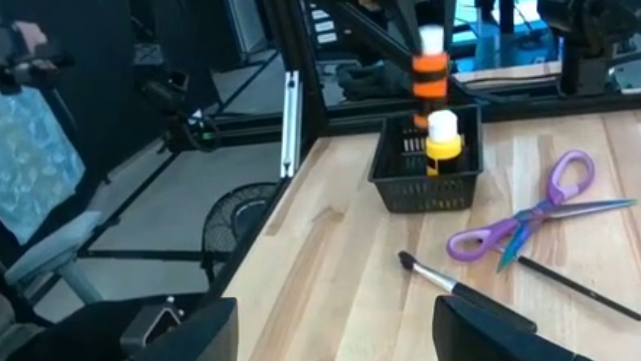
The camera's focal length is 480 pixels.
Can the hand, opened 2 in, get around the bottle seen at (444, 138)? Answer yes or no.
yes
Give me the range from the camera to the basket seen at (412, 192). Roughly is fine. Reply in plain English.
The basket seen at (412, 192) sits about 19 in away.
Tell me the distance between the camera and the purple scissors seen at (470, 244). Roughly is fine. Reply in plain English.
Around 18 in.
